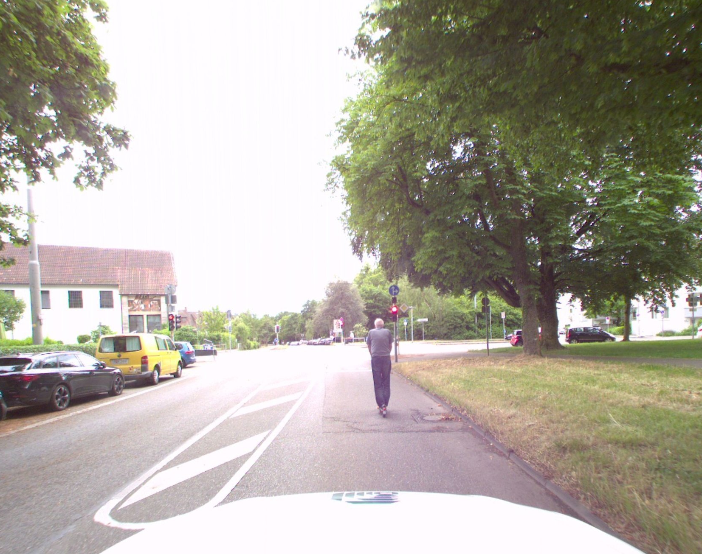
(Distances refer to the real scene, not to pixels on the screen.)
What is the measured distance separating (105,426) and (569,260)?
21108 millimetres

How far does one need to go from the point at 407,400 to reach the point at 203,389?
7.04 meters

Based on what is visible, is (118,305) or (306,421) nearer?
(306,421)

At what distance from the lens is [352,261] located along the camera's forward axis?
2750 centimetres

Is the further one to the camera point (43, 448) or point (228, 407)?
point (228, 407)

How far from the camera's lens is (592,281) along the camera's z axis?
23133 millimetres

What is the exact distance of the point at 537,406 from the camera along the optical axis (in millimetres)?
6170

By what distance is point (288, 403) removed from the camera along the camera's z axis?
9.55 metres

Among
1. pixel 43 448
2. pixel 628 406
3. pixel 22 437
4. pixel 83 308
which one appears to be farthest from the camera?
pixel 83 308

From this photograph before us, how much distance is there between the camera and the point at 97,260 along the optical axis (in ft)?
183

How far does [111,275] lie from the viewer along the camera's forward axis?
177 ft

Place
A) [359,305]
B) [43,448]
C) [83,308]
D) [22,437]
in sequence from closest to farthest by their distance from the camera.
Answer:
[43,448]
[22,437]
[83,308]
[359,305]

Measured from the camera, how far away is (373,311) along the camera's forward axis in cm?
7140

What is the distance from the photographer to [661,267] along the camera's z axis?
17870 mm

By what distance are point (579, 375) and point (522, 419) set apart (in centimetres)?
457

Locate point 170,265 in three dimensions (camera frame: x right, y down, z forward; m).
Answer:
(-25.38, -1.32, 59.31)

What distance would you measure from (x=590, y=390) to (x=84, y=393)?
12076 mm

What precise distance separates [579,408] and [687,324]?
49605 mm

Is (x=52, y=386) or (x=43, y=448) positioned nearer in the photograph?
(x=43, y=448)

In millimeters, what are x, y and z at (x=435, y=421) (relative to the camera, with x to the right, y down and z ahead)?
(1515, 2564, 7093)

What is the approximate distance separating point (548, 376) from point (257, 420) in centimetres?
701

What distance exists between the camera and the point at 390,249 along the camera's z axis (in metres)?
19.0

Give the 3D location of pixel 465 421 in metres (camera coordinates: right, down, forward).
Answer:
(2.01, 2.49, 6.91)
